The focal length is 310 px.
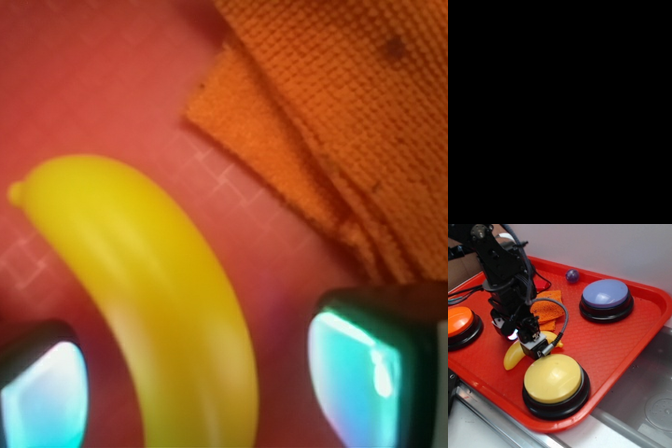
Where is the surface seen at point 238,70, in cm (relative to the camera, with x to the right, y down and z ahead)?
(0.4, -3.7, 7.4)

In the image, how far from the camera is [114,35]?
0.078 metres

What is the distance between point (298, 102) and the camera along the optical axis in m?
0.067

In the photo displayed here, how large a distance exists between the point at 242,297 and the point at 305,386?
0.028m

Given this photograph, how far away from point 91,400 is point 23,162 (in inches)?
2.53

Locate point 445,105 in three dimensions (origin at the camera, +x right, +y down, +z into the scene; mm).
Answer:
(48, -25, 65)

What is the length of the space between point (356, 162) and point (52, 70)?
7.9 centimetres

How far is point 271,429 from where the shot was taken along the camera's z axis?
0.248ft

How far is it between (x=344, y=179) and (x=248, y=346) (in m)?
0.040

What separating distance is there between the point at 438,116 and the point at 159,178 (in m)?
0.064

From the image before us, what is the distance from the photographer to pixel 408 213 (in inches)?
2.61

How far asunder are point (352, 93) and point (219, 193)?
36 millimetres

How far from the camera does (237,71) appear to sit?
2.90 inches

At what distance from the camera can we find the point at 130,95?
77mm

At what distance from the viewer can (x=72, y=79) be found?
0.251ft

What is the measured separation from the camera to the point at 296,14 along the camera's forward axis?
65 mm

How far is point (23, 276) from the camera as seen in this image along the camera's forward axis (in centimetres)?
7.4

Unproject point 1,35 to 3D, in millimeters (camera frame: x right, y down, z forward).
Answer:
(-62, -53, 76)
